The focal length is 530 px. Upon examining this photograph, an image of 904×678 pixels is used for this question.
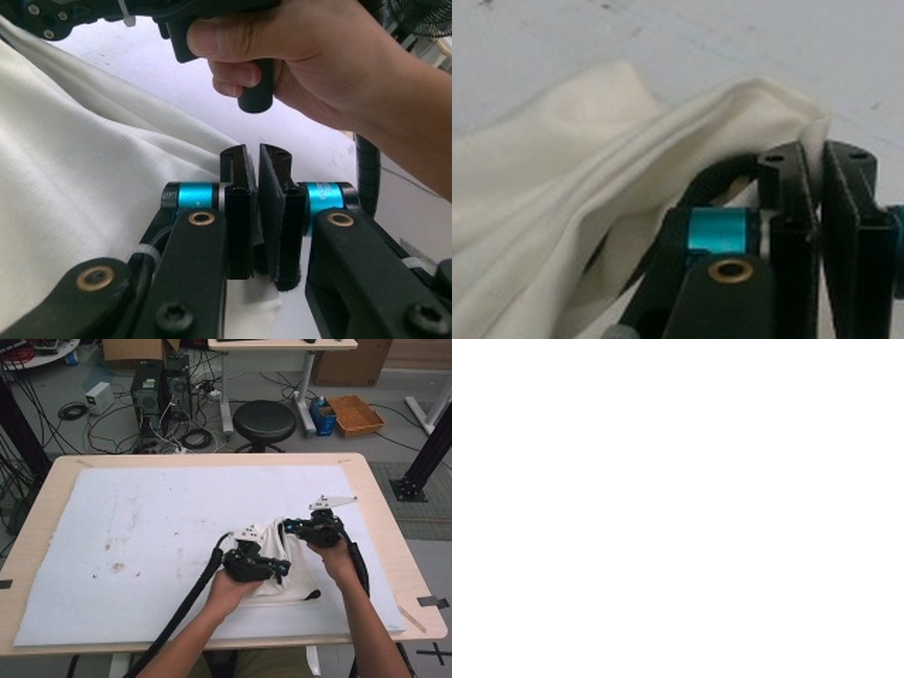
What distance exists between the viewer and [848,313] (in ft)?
0.27

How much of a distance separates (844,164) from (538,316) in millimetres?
109

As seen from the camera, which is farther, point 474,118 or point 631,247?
point 474,118

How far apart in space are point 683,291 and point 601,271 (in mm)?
110

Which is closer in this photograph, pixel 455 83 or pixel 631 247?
pixel 631 247

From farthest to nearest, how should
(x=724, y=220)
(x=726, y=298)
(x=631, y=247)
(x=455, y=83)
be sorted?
(x=455, y=83) → (x=631, y=247) → (x=724, y=220) → (x=726, y=298)

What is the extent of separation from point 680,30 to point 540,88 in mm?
69

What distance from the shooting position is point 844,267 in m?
0.09

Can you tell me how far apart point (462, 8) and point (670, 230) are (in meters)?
0.27

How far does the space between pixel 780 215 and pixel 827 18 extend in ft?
0.59

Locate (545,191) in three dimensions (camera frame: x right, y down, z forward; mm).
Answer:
(-45, 8, 194)

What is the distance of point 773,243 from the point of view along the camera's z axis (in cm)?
8.0

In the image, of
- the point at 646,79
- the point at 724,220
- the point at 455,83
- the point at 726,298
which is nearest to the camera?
the point at 726,298

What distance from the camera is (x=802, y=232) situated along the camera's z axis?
0.08m

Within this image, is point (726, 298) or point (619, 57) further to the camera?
point (619, 57)

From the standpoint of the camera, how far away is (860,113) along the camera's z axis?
0.646 ft

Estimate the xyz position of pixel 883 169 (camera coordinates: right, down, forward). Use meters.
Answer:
(0.072, 0.000, 0.178)

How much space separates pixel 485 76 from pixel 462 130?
0.04 m

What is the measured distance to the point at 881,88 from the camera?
0.20 meters

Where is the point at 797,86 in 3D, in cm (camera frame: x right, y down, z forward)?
(4.9, -3.4, 21.4)

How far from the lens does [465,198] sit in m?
0.20

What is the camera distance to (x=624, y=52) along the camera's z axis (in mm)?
257

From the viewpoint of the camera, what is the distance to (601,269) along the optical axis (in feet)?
0.57
